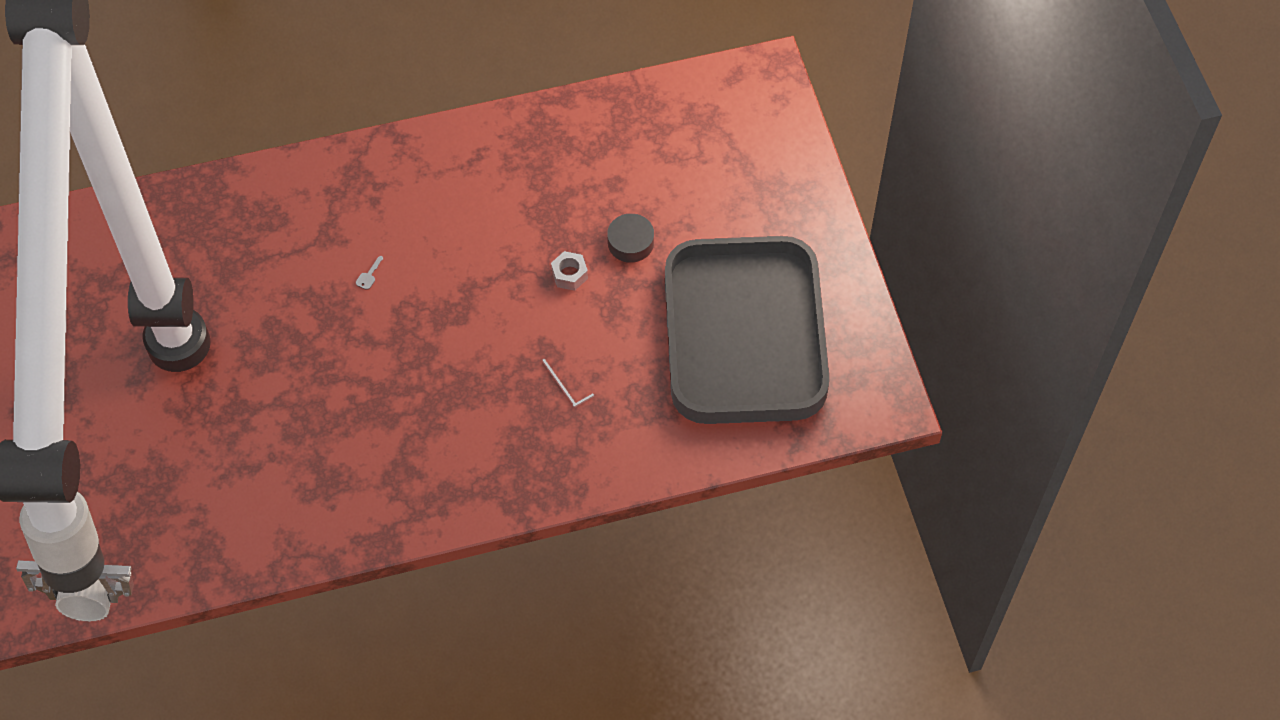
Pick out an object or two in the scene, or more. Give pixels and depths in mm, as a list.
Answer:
- cylinder [630, 237]: 2365 mm
- hex key [564, 389]: 2288 mm

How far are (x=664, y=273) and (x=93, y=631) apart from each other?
0.770m

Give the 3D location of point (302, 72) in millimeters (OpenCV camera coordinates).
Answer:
(-619, -527, 3628)

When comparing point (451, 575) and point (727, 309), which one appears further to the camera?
point (451, 575)

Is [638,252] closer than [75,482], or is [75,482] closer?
[75,482]

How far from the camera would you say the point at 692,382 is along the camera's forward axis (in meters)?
2.293

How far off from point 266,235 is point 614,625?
3.295 feet

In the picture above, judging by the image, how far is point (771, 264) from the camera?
7.770ft

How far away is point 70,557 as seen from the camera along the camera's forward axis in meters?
1.840

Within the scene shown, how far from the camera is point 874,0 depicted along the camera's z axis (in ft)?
12.149

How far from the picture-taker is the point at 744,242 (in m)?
2.352

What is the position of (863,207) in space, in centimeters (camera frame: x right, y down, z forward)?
(39.3, -26.8, 348.4)

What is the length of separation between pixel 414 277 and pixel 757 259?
411 millimetres

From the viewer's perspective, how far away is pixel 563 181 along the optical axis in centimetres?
243.0

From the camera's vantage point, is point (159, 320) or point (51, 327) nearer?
point (51, 327)

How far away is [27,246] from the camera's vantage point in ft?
5.812

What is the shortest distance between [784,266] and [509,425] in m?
0.385

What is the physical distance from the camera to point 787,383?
7.518ft
